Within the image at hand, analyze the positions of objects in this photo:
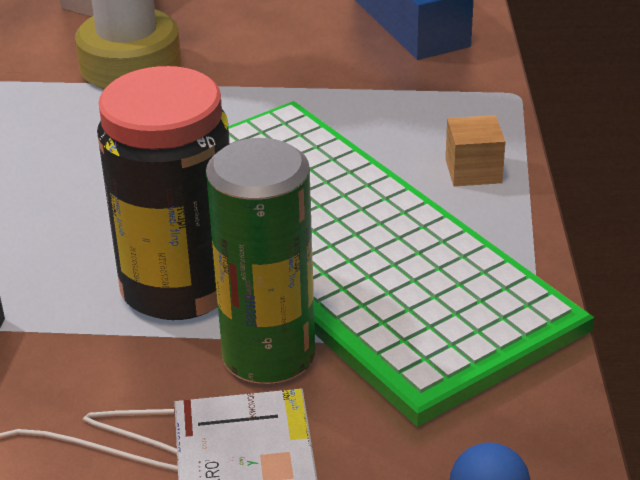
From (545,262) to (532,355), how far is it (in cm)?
9.8

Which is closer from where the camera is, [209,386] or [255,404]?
[255,404]

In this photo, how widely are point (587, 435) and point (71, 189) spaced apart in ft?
1.278

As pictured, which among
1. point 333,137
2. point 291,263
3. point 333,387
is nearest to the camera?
point 291,263

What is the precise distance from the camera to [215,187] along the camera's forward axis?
0.674 m

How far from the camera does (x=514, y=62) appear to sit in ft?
3.374

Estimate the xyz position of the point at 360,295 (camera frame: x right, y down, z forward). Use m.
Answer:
(0.024, 0.032, 0.781)

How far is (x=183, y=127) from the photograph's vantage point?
0.712 meters

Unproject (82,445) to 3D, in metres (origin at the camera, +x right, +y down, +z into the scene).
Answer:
(-0.126, 0.109, 0.711)

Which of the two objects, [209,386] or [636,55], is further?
[636,55]

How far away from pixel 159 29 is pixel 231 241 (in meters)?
0.366

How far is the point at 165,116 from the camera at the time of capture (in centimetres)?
71.7

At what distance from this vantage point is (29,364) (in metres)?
0.765

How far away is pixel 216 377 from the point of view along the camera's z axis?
2.471 feet

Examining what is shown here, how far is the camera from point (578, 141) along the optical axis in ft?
8.471

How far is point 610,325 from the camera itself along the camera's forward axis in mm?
2151

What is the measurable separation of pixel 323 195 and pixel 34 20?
368 mm
